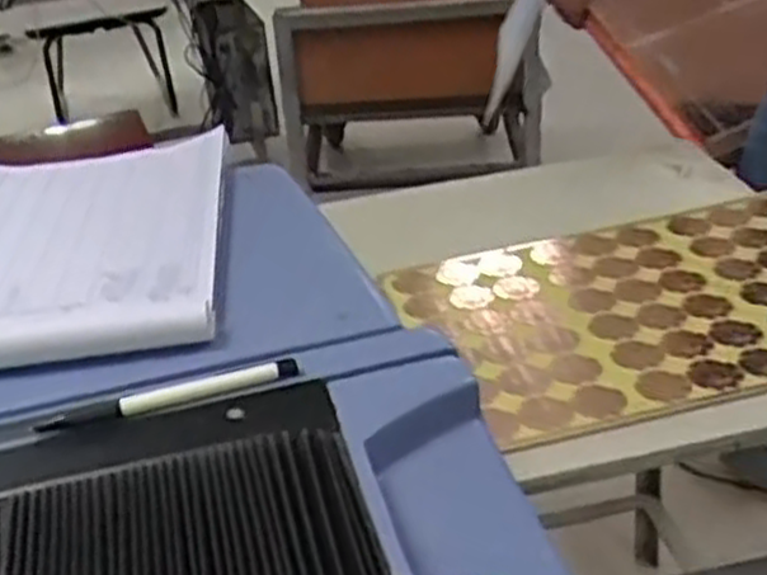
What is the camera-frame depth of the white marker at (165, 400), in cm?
51.7
